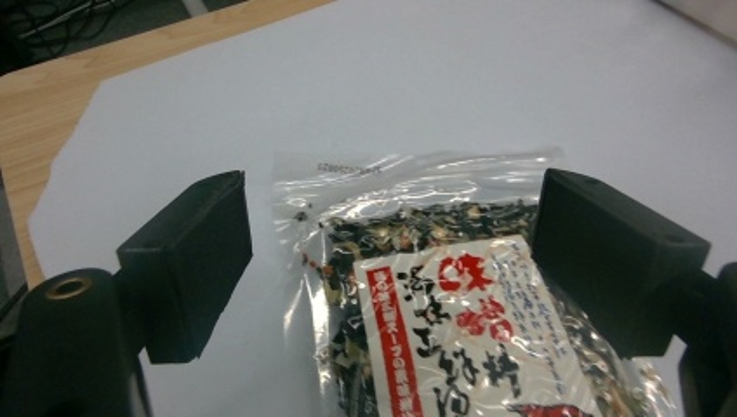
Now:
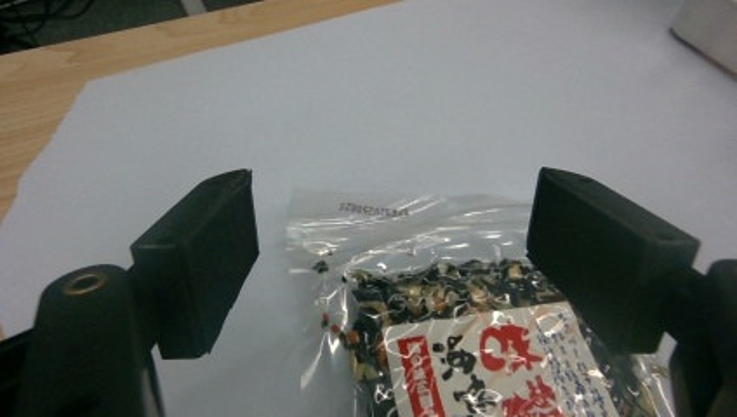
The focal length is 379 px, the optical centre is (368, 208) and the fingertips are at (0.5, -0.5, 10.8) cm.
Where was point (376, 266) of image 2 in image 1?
[349, 213]
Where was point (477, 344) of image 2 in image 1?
[436, 272]
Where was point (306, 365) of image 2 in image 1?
[290, 298]
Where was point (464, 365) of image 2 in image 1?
[424, 288]
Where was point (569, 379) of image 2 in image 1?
[518, 297]
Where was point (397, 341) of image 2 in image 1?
[365, 272]
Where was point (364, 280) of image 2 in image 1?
[338, 225]
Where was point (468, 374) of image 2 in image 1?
[427, 295]
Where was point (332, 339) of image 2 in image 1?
[311, 274]
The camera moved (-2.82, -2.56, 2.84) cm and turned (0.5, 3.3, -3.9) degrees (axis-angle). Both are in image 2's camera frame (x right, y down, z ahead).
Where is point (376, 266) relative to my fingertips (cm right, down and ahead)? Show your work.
In image 1: (349, 213)
Lens distortion: small
Without the rotation = (349, 213) rotated by (-0.5, -3.3, 3.9) degrees = (327, 214)
Shift in y = 214 - 266 = -52 px
Pixels from centre = 214 - 208 = 6 px
Depth = (focal length * move down - pixels from centre * move ahead) / shift = (379 * (-2.56) - 6 * 2.84) / (-52) = (-970.24 - 17.04) / (-52) = -987.28 / (-52) = 19.0 cm
Right of the camera = (x - centre x) * depth / focal length = (376 - 368) * 19.0 / 379 = 0.4 cm
Down from the camera = (y - centre y) * depth / focal length = (266 - 208) * 19.0 / 379 = 2.9 cm
From the fingertips = (right, down, depth) - fingertips = (0.4, 2.9, 19.0) - (0.5, -0.5, 10.8) = (-0.1, 3.4, 8.2) cm
Would the fingertips close on that exact spot? no
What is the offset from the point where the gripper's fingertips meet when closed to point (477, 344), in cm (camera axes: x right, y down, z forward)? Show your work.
In image 1: (436, 272)
Lens distortion: small
Without the rotation = (436, 272) rotated by (-0.5, -3.3, 3.9) degrees = (409, 279)
Shift in x = 409 - 477 = -68 px
Pixels from centre = 409 - 368 = 41 px
Depth = (focal length * move right - pixels from centre * move ahead) / shift = (379 * (-2.82) - 41 * 2.84) / (-68) = (-1068.78 - 116.44) / (-68) = -1185.22 / (-68) = 17.4 cm
Right of the camera = (x - centre x) * depth / focal length = (477 - 368) * 17.4 / 379 = 5.0 cm
Down from the camera = (y - centre y) * depth / focal length = (344 - 208) * 17.4 / 379 = 6.2 cm
From the fingertips = (right, down, depth) - fingertips = (5.0, 6.2, 17.4) - (0.5, -0.5, 10.8) = (4.5, 6.7, 6.6) cm
Would the fingertips close on that exact spot? no
